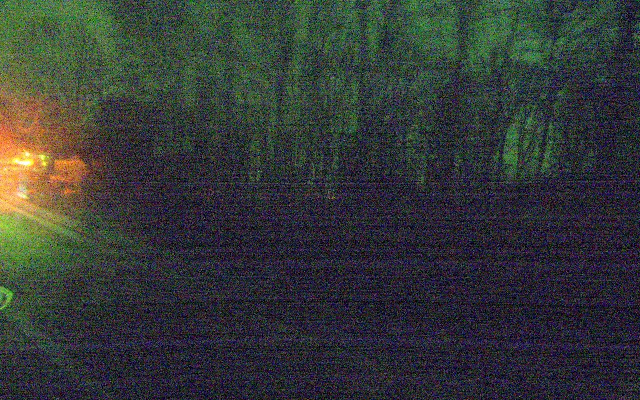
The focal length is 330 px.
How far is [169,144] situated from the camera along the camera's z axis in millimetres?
21629

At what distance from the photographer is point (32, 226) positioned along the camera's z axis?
7328 mm

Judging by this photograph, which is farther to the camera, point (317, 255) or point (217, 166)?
point (217, 166)

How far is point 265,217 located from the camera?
7.95 meters

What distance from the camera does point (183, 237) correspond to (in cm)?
1040

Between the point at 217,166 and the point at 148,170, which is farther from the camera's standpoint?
the point at 148,170

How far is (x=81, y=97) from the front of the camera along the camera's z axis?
122ft

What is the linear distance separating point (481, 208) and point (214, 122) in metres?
11.8

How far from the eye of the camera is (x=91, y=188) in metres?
12.1

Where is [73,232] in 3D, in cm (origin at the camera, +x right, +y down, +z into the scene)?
(-381, 34, 505)

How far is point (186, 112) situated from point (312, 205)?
13177 millimetres

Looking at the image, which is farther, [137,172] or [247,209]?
[137,172]

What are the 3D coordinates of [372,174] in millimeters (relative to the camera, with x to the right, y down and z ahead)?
(1144, -747, 7344)

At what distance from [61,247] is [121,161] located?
301 inches

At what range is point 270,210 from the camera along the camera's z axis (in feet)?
25.9

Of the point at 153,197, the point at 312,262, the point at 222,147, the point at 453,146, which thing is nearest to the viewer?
the point at 312,262

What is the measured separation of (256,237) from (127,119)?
11.4 metres

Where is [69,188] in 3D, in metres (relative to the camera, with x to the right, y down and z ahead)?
(-10.99, -0.85, 14.36)

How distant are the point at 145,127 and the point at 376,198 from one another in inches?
524

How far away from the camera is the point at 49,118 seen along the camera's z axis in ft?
111

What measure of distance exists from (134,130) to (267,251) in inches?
540

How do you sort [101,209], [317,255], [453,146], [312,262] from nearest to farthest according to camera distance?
[312,262] < [317,255] < [453,146] < [101,209]

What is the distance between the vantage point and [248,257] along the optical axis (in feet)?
25.5
